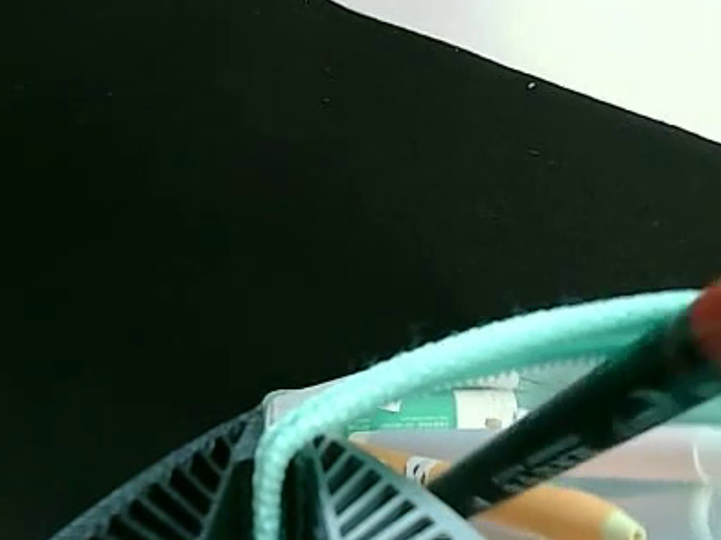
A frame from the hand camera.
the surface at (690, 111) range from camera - 327 mm.
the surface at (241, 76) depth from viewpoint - 292 mm.
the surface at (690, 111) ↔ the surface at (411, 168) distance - 114 mm.
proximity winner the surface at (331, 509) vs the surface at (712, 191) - The surface at (331, 509).
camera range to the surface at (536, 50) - 317 mm.
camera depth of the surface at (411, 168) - 297 mm.
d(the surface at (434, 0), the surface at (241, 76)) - 78 mm.
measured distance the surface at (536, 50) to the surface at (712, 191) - 85 mm.
